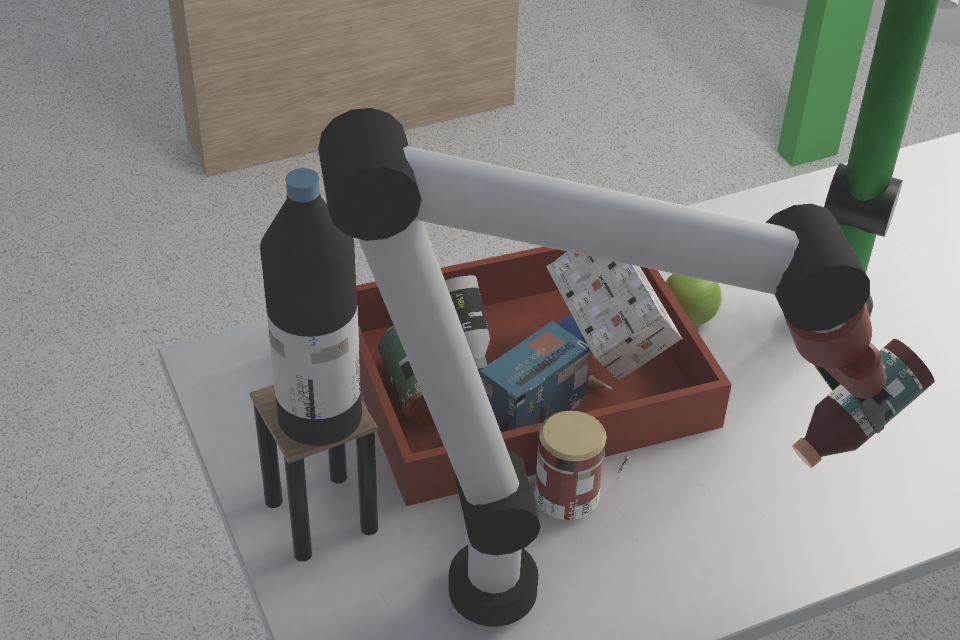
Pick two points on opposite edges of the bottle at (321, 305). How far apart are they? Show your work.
Real size ≈ 8.5 cm
Edge pixels: (267, 311), (356, 302)
Size in pixels = √((356 - 267)² + (311 - 302)²) = 89 px
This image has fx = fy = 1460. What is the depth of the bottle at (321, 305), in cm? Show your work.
Depth = focal length × real size / size in pixels = 1460 × 8.5 / 89 = 139.4 cm
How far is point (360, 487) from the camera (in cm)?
158.1
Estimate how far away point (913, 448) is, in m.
1.75
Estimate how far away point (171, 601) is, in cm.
254.1
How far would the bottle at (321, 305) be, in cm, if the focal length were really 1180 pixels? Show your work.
Depth = focal length × real size / size in pixels = 1180 × 8.5 / 89 = 112.7 cm
